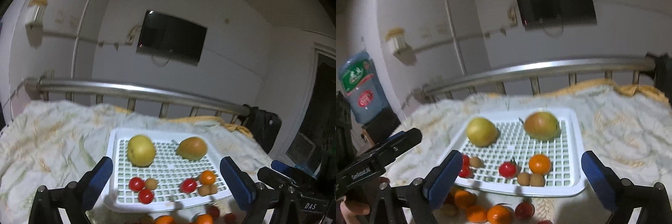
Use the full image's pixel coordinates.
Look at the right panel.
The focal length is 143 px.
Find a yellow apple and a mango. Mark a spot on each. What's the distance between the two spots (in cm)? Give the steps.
Yellow apple: at (481, 131), depth ≈ 31.9 cm
Mango: at (541, 126), depth ≈ 29.8 cm
Gap in the image plane ≈ 13.4 cm
Depth gap = 31.9 - 29.8 = 2.1 cm
Straight-line distance = √(gap in the image plane² + depth gap²) = √(13.4² + 2.1²) = 13.6 cm
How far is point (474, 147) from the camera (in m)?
0.351
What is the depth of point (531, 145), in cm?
32.4
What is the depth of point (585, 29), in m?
1.177
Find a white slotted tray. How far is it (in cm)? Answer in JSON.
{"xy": [575, 143], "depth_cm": 27.7}
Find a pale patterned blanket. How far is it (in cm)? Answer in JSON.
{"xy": [638, 136], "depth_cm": 25.3}
